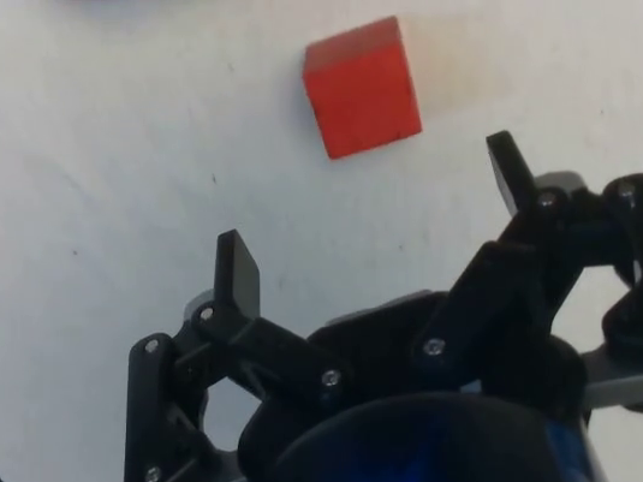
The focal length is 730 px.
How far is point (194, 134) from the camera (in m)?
0.432
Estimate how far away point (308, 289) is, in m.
0.488
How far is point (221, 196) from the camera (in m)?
0.455
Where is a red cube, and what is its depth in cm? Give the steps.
Pixel: (362, 87)
Opposite edges: (344, 32), (380, 146)
Apparent size = √((380 - 344)² + (146 - 32)²) = 120 px
Real size ≈ 6.4 cm
Distance from the camera = focal length · real size / apparent size = 730 · 6.4 / 120 = 38.9 cm
